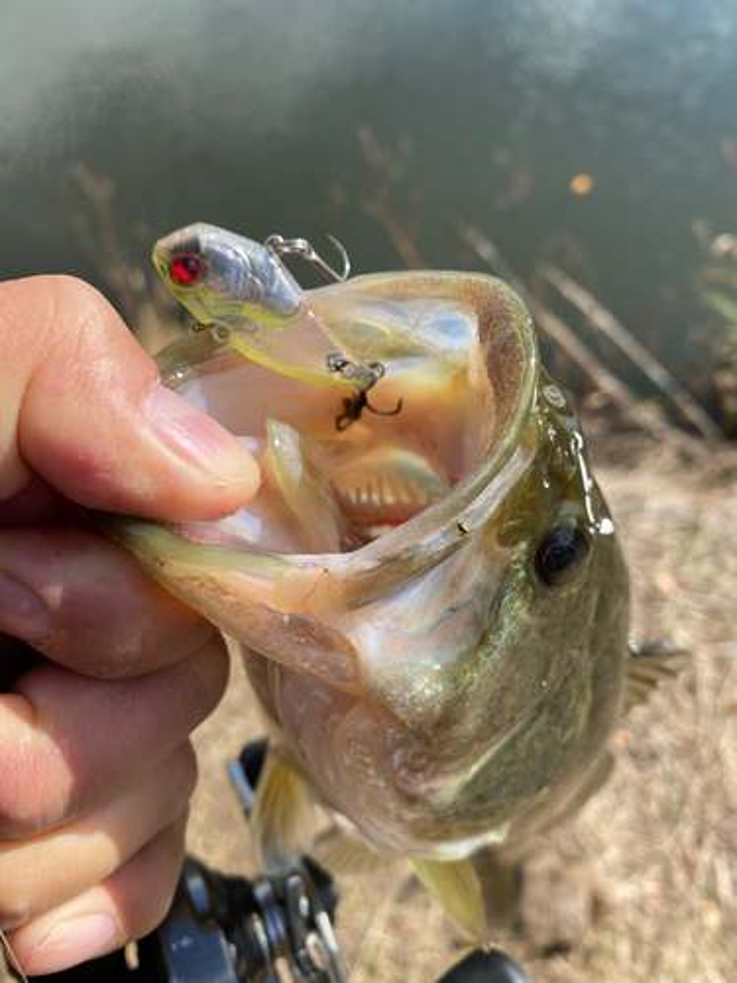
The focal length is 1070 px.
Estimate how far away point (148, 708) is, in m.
0.178
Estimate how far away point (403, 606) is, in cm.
15.2
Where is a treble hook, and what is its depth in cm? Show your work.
Position in the image: (311, 254)
Edges: (266, 240), (348, 270)
Size in pixels = √((348 - 266)² + (270 - 240)²) = 87 px
Actual size ≈ 1.3 cm
Depth = focal length × actual size / size in pixels = 1070 × 1.3 / 87 = 16.0 cm
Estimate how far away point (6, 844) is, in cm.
16.8
